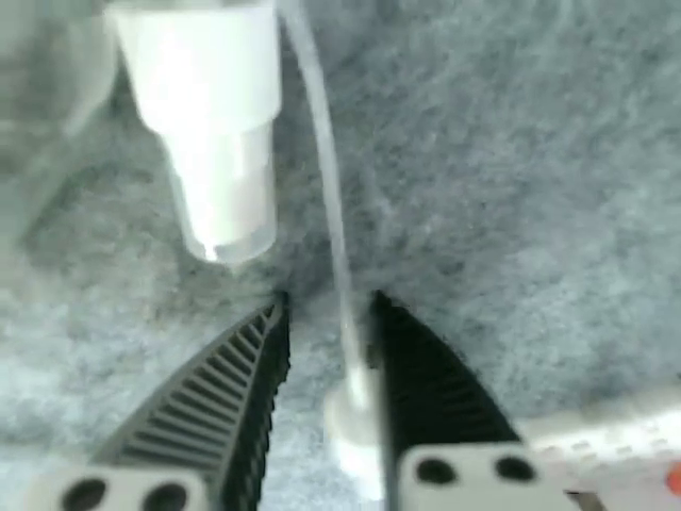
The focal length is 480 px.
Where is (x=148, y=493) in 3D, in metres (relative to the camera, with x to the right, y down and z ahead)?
(-0.028, 0.034, 0.071)

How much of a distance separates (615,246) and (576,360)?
3.9 centimetres

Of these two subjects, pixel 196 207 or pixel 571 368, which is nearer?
pixel 196 207

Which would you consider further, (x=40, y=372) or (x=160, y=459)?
(x=40, y=372)

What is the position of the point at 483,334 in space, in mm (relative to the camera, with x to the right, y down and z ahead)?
(40, 20, 133)

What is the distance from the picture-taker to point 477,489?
2.81 inches

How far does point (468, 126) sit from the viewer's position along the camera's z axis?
0.10m

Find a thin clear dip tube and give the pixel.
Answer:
[331,184]

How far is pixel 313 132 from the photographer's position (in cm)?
9.8

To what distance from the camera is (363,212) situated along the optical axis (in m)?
0.11

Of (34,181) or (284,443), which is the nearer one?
(34,181)

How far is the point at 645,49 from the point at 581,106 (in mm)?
15

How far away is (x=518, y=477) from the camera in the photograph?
0.249 feet

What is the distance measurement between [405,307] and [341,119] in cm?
5.3

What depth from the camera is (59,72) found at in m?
0.09

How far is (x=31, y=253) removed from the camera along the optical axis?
0.11 m

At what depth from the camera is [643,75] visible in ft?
0.32
